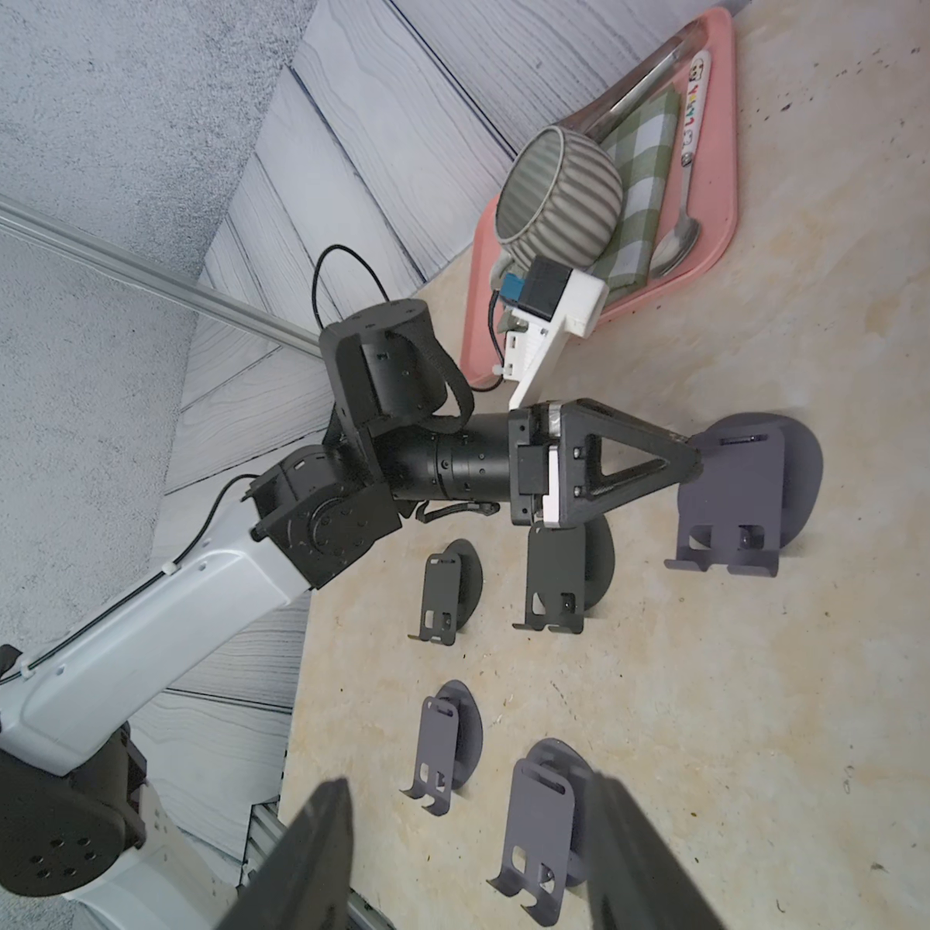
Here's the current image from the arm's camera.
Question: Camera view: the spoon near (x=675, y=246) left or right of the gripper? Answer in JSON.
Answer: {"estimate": "right"}

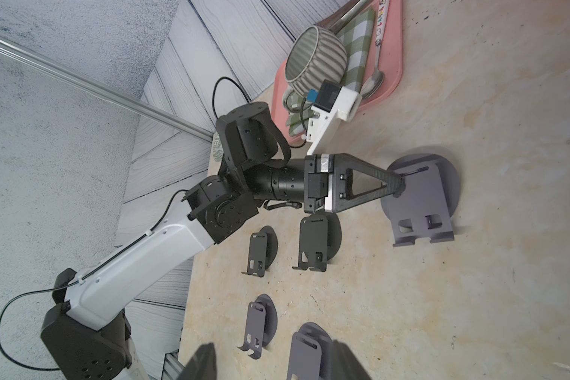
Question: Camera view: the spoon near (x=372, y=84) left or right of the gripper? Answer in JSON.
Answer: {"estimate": "right"}

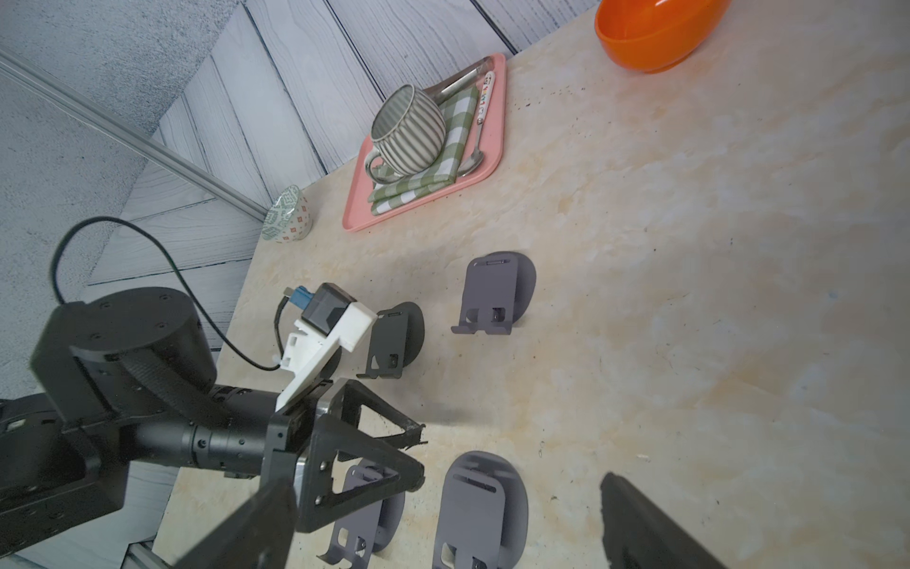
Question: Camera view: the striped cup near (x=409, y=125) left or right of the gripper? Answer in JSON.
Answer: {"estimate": "left"}

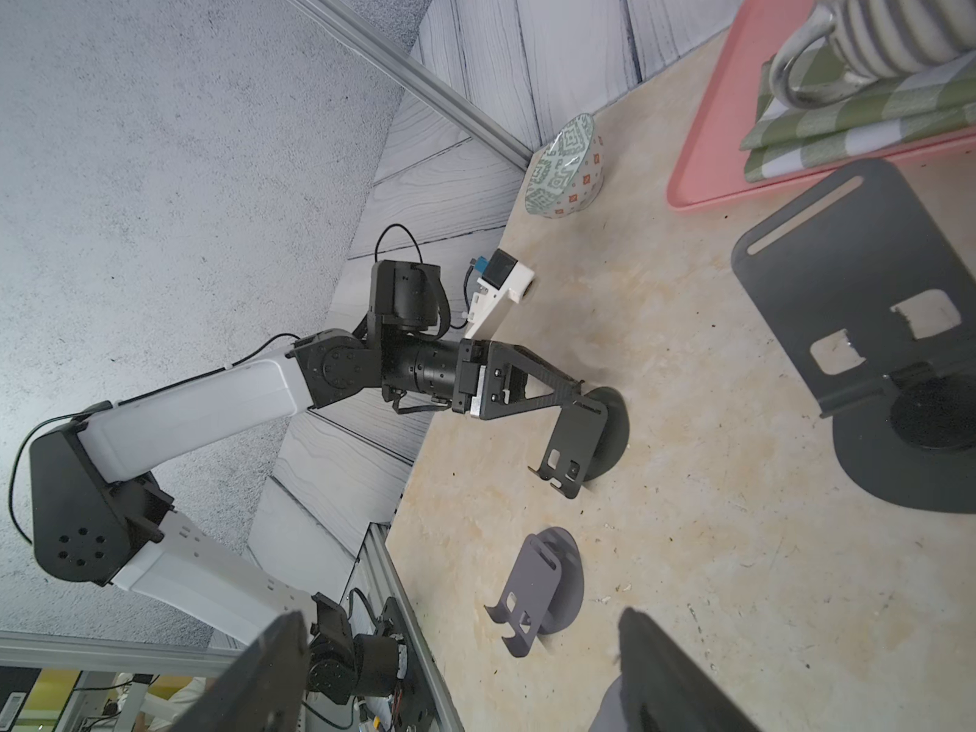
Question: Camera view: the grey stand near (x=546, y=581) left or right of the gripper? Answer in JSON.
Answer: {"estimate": "right"}

